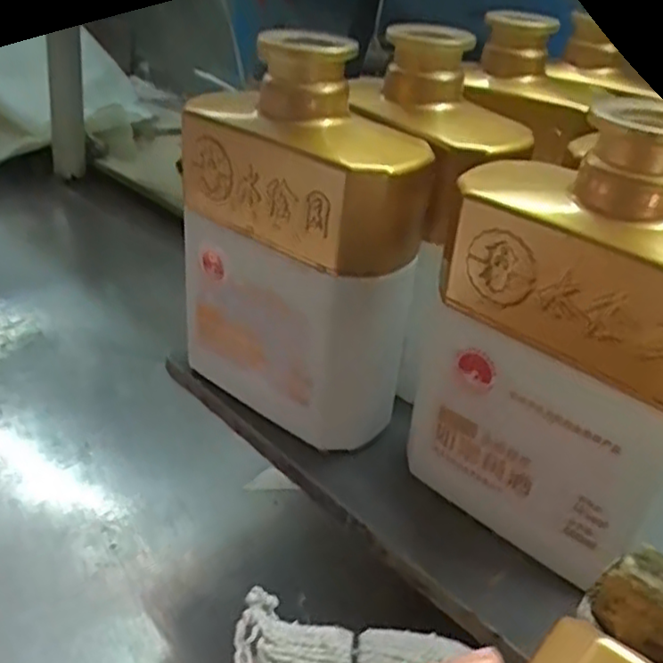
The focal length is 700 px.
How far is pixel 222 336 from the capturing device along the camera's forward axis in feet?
1.122

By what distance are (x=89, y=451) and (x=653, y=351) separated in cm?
39.6

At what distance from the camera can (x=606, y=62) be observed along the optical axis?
40.1 cm

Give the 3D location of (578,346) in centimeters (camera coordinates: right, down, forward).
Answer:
(8.2, 0.5, 23.1)

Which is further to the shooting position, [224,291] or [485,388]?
[224,291]

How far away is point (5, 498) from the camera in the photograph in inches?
17.09

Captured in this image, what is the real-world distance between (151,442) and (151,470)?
0.035 meters

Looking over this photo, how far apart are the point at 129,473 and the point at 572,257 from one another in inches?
13.81

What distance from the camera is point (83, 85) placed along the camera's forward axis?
0.735 metres

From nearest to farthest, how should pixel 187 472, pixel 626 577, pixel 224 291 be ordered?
pixel 626 577 < pixel 224 291 < pixel 187 472

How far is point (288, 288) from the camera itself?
295 millimetres

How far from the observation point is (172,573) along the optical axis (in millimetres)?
404

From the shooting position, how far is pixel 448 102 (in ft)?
1.021

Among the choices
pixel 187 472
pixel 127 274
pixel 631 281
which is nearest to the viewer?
pixel 631 281

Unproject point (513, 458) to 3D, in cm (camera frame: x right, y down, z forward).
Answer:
(7.0, 4.9, 26.8)

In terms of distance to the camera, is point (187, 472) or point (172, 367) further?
point (187, 472)

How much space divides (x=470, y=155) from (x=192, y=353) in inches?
6.74

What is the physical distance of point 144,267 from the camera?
0.843 meters

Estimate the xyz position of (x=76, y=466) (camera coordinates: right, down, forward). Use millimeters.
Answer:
(-174, 92, 473)

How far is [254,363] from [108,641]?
18.1 centimetres

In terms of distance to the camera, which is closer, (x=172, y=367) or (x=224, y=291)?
(x=224, y=291)

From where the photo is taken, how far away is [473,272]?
0.807 ft
